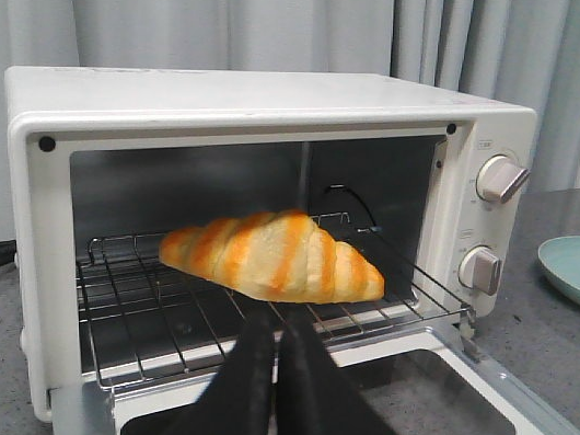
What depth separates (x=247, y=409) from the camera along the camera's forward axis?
7.7cm

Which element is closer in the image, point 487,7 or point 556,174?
point 487,7

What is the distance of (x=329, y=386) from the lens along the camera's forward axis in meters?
0.083

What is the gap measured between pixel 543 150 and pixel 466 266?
53.8 centimetres

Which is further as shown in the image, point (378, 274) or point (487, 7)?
point (487, 7)

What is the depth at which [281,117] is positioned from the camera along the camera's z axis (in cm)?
30.9

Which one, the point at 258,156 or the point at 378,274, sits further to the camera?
the point at 258,156

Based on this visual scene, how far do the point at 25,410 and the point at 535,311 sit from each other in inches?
17.30

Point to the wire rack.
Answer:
(148,320)

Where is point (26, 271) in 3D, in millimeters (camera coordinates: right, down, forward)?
(-138, 28, 283)

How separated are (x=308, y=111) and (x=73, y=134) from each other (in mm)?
132

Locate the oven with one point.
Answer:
(257, 105)

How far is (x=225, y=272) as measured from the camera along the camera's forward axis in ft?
1.155

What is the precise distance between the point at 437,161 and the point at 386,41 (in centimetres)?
35.6

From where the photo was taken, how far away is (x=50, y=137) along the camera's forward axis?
0.865 feet

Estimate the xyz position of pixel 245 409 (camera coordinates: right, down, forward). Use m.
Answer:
(-0.006, 0.027, 0.077)

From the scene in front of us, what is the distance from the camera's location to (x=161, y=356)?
1.192ft

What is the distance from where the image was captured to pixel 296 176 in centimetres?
55.2

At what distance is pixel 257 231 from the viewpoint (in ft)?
1.182

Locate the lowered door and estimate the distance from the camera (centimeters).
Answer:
(519, 397), 35.2 centimeters
